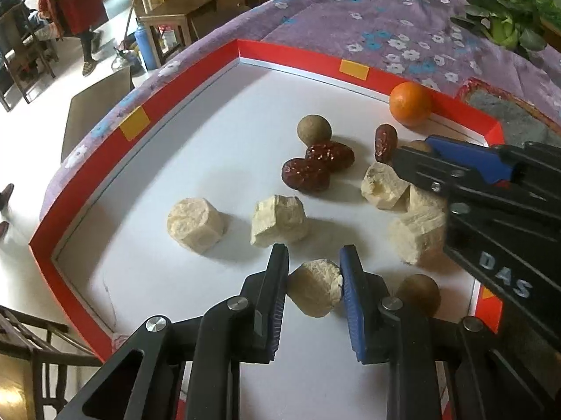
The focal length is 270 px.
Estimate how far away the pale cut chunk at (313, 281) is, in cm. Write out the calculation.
Physical size ≈ 2.4 cm
Opposite edges: (300, 265), (335, 307)
Apparent size = sqrt((335 - 300)^2 + (307 - 265)^2) = 55 px
Distance from the camera = focal length * physical size / apparent size = 270 * 2.4 / 55 = 11.8 cm
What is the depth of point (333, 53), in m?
0.27
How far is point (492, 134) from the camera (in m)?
0.19
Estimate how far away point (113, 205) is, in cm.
15.0
